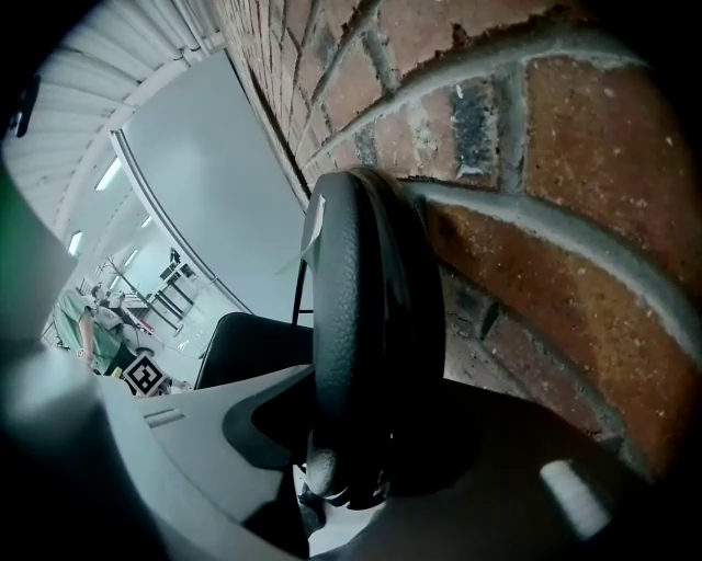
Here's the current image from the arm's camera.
Q: Estimate the distance from the camera to point [408, 178]. Use a full sentence.
A: The photo places point [408, 178] at a depth of 10.1 cm.
Q: Find the depth of point [495, 256]. Use a full sentence.
A: From the viewpoint of this photo, point [495, 256] is 7.0 cm away.
Q: What distance separates point [451, 256] from point [495, 256]? Use a full sentence.
A: The estimated distance from point [495, 256] to point [451, 256] is 3.5 cm.
Q: So is point [451, 256] further from the camera than 20 cm, would you say? (yes/no)
A: no
Q: Let me check the distance from point [221, 287] to point [263, 270]. Use a full sentence.
A: The straight-line distance between point [221, 287] and point [263, 270] is 22.2 cm.
Q: Which is nearer to us in this shot, point [486, 254] or point [263, 270]? Use a full sentence.
A: Checking point [486, 254] against point [263, 270], the one with less depth is point [486, 254].
Q: camera to point [221, 287] distance pls
Use a full sentence.
A: Seen from the camera, point [221, 287] lies at a depth of 64.4 cm.
Q: Tell me the distance between the camera and point [296, 184]. Use a full sentence.
A: The distance between the camera and point [296, 184] comes out to 60.4 cm.
